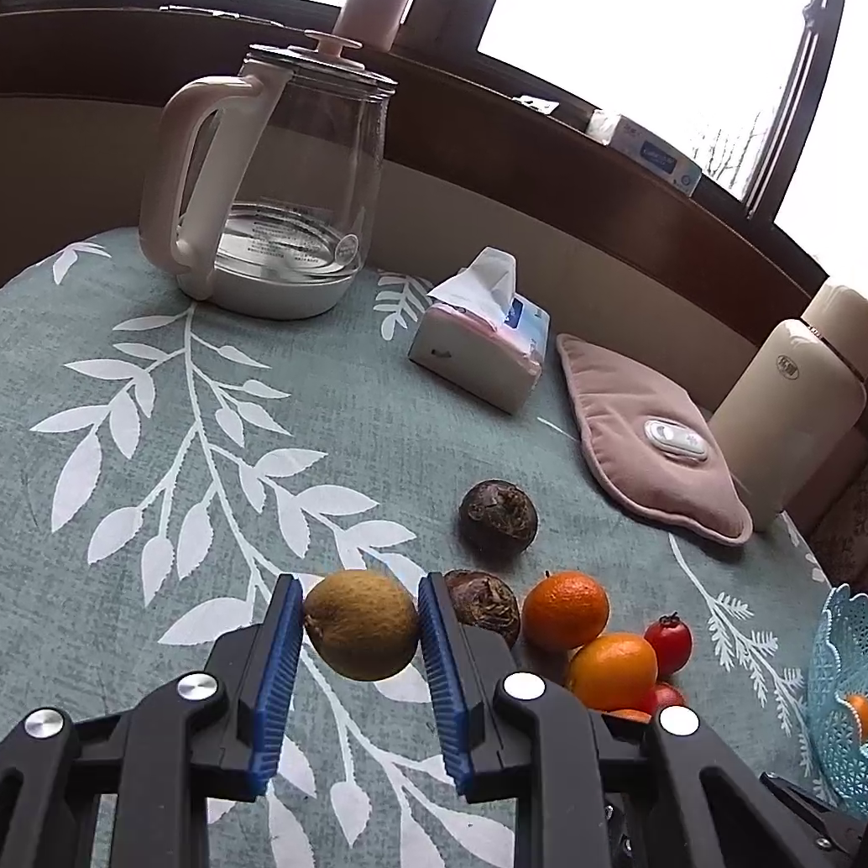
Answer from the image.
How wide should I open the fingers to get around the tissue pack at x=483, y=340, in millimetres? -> My estimate is 93 mm.
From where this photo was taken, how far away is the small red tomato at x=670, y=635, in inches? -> About 8.6 in.
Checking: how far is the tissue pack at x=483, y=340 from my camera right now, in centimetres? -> About 34.6 cm.
